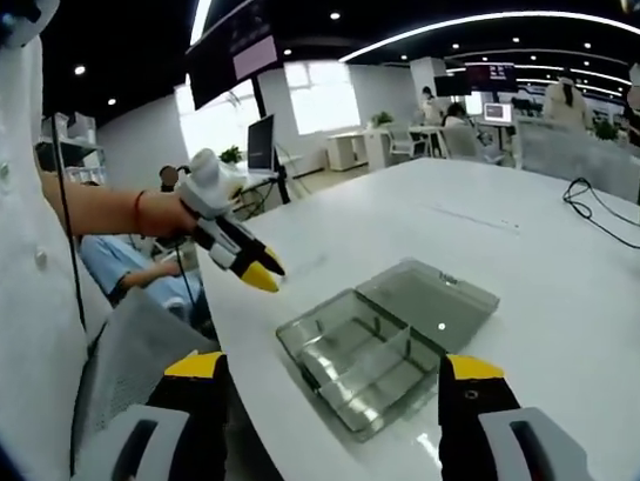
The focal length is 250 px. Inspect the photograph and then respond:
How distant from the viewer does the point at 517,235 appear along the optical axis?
1.306 feet

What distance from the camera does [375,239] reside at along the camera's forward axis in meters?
0.53

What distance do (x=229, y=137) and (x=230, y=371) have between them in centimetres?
498.9

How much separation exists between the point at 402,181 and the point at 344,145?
419.3cm

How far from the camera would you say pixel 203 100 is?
37.83 inches

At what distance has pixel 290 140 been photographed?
4.93 m

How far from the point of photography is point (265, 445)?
7.33 inches

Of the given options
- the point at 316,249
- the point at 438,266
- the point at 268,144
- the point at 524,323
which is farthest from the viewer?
the point at 268,144

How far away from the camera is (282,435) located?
19.6 cm

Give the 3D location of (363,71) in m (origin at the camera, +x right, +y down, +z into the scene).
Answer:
(1.009, -4.220, 5.077)

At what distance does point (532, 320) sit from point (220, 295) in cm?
53.7

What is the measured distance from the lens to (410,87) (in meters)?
5.67

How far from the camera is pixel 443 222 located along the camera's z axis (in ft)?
1.72

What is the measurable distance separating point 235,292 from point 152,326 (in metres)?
0.22

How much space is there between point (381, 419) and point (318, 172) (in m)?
5.35

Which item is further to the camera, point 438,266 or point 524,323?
point 438,266

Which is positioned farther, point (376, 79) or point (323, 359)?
point (376, 79)

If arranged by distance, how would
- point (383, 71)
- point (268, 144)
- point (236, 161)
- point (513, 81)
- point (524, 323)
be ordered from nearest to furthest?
point (524, 323), point (268, 144), point (513, 81), point (236, 161), point (383, 71)

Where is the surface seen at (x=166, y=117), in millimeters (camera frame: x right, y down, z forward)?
(-3078, -2448, 3793)

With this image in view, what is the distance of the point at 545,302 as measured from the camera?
237 millimetres

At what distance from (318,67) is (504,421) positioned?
6133 millimetres

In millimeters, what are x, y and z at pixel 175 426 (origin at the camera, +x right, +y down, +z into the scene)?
(-63, 78, 70)

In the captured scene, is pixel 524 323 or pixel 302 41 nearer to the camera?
pixel 524 323
